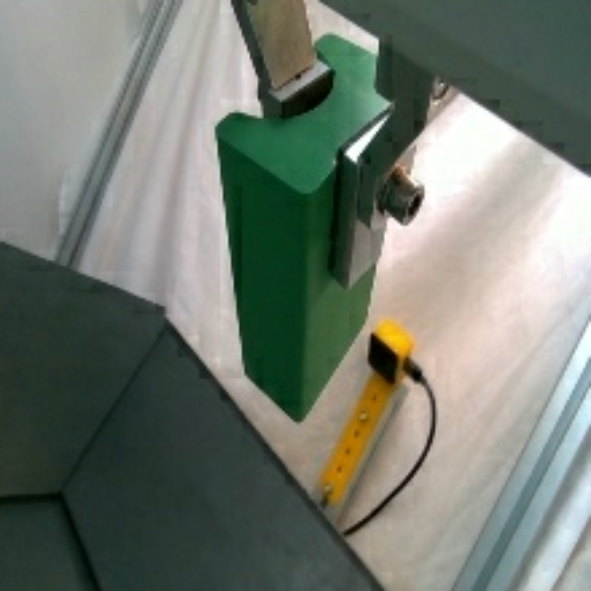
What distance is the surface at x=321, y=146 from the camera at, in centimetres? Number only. 11.3
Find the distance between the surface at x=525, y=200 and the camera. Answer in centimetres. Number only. 49.9
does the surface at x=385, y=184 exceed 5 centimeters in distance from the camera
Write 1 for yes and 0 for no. 1
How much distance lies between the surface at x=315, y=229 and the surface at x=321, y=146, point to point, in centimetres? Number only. 1.7
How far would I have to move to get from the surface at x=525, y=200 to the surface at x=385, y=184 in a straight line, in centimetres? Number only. 46.9
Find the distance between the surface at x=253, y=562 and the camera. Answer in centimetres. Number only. 41.8
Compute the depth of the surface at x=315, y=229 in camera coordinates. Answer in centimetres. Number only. 11.2
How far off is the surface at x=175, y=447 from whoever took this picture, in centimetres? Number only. 50.2
